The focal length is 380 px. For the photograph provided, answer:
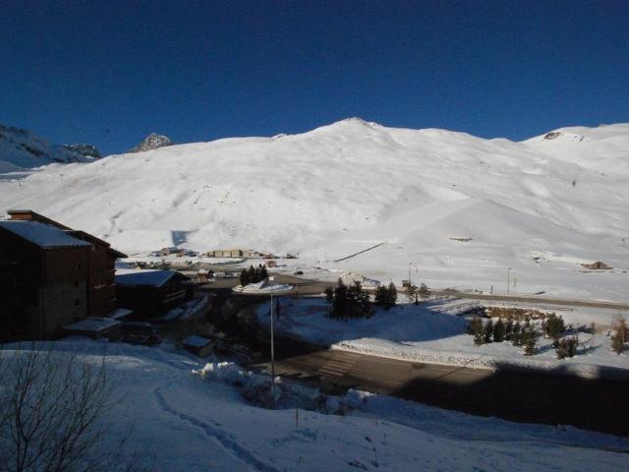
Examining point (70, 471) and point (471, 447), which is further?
point (471, 447)

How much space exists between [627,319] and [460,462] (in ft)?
93.6

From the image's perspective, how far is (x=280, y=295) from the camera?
39156mm

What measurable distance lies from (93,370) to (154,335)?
37.9ft

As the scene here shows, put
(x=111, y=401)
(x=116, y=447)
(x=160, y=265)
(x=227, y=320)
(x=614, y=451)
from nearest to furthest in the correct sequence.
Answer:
(x=116, y=447) → (x=111, y=401) → (x=614, y=451) → (x=227, y=320) → (x=160, y=265)

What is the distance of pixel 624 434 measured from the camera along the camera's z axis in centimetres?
1440

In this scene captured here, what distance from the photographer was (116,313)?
2750 cm

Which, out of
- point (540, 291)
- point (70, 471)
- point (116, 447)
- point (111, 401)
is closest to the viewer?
point (70, 471)

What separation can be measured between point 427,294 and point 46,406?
34.2 metres

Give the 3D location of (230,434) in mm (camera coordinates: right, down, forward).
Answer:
(-1884, 4439, 8570)

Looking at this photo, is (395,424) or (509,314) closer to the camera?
(395,424)

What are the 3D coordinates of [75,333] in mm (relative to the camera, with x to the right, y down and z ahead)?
(-13839, 5655, 22109)

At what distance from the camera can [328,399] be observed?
593 inches

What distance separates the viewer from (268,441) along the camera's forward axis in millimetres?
8672

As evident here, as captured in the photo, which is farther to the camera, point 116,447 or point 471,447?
point 471,447

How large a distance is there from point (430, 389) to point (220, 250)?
207 ft

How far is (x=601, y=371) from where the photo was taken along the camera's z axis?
19328 mm

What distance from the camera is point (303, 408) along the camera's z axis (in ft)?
47.8

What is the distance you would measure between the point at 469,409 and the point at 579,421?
164 inches

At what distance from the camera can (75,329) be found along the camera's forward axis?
22094mm

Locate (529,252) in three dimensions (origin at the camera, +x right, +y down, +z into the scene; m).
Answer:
(37.17, 2.81, 66.19)

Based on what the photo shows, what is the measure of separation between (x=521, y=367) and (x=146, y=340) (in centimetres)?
2136

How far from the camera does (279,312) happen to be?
31391mm
